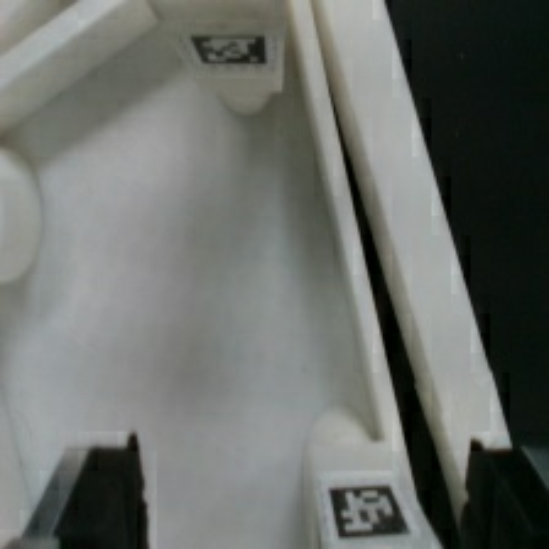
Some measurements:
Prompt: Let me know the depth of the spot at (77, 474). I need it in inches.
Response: 3.0

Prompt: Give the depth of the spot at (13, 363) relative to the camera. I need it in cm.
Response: 17.5

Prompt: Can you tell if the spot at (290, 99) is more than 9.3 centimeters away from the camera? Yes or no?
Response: yes

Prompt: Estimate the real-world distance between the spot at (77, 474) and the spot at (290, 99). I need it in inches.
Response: 4.9

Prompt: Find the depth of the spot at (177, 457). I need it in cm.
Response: 17.8

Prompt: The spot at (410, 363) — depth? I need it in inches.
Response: 6.8

